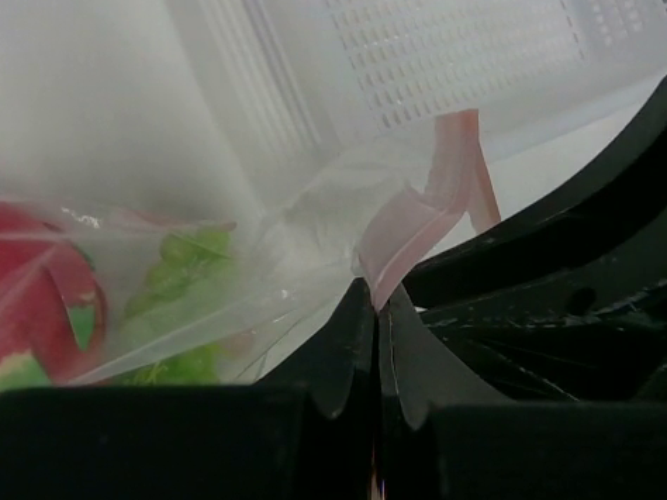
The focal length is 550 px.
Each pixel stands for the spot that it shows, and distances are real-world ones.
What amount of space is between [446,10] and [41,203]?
32.1cm

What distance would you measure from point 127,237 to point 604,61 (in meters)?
0.422

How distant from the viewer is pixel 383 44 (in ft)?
1.314

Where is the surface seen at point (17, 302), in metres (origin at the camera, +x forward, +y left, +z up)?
(0.295, 0.162, -0.026)

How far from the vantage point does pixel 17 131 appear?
1.034ft

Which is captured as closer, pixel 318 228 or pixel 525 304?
pixel 525 304

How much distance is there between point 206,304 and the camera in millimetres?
336

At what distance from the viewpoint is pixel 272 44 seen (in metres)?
0.373

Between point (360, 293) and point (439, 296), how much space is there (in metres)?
0.073

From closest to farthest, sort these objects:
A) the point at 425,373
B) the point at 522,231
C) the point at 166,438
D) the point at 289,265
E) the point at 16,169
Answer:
the point at 166,438, the point at 425,373, the point at 522,231, the point at 16,169, the point at 289,265

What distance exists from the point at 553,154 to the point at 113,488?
0.476 metres

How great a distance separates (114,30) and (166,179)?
0.097m

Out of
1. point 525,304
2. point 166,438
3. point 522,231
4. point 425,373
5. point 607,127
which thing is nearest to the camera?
point 166,438

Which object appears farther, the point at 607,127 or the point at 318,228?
the point at 607,127

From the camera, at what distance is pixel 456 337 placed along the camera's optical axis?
0.175 metres

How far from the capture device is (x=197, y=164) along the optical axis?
1.145 feet

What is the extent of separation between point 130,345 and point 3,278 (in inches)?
2.84

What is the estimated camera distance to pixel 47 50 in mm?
323

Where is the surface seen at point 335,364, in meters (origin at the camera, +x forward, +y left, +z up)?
(0.089, 0.000, -0.018)

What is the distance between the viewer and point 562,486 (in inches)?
1.19

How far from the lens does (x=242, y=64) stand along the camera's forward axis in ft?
1.194

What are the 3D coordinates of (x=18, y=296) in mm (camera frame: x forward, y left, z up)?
(295, 162, -24)

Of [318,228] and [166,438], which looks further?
[318,228]
